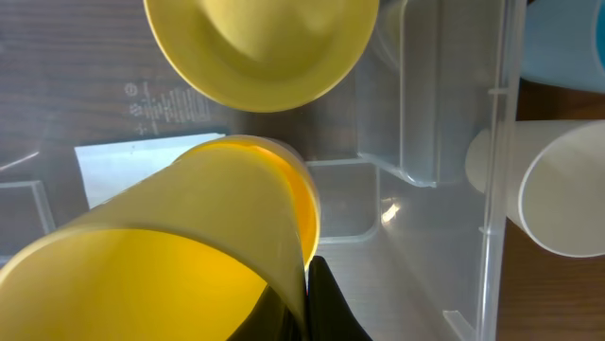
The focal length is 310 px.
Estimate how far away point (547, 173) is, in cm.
21.5
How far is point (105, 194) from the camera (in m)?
0.250
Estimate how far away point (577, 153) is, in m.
0.192
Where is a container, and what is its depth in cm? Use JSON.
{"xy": [93, 93], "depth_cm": 23.1}
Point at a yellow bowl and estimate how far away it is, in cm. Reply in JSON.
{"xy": [263, 52], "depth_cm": 20.4}
